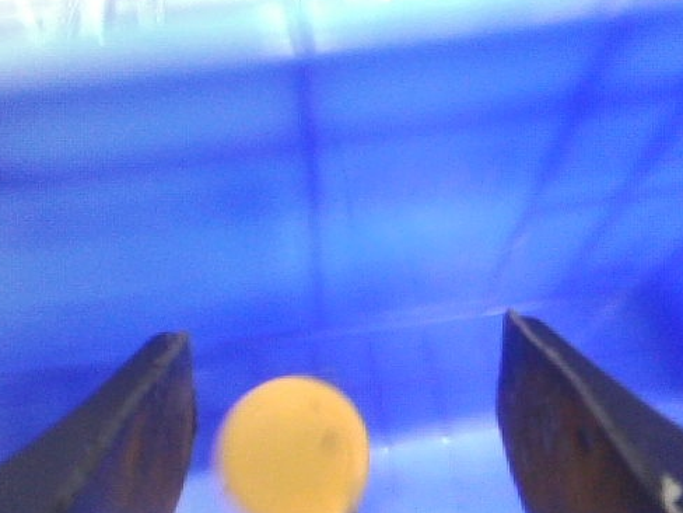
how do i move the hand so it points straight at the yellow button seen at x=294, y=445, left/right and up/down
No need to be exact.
1 centimeter left; 6 centimeters down.
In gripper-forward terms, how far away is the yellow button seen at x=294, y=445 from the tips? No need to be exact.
5 centimeters.
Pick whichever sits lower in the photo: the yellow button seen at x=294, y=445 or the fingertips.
In the photo, the yellow button seen at x=294, y=445 appears lower than the fingertips.
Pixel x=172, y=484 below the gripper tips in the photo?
Yes.
